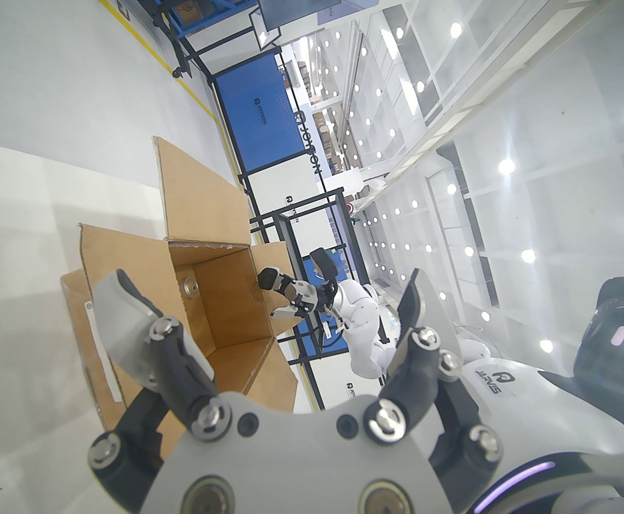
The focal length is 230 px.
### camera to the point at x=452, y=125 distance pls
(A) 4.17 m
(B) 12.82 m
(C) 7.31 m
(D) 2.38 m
A

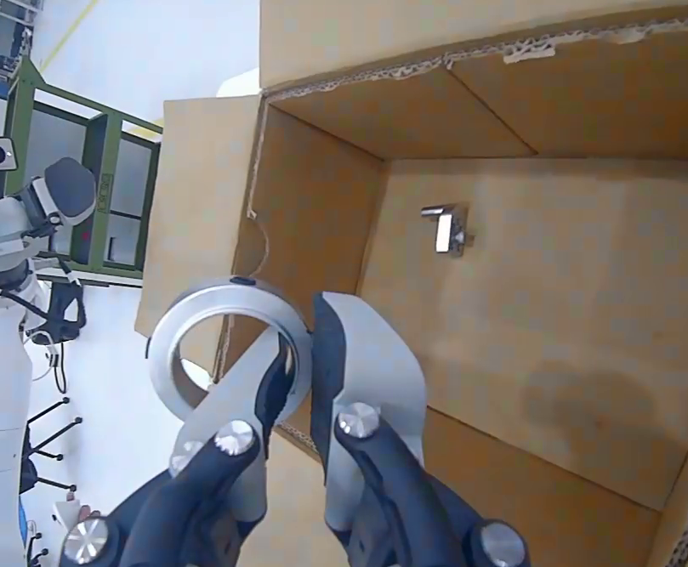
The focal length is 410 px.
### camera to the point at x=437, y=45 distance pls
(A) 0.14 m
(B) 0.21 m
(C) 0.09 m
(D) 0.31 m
B

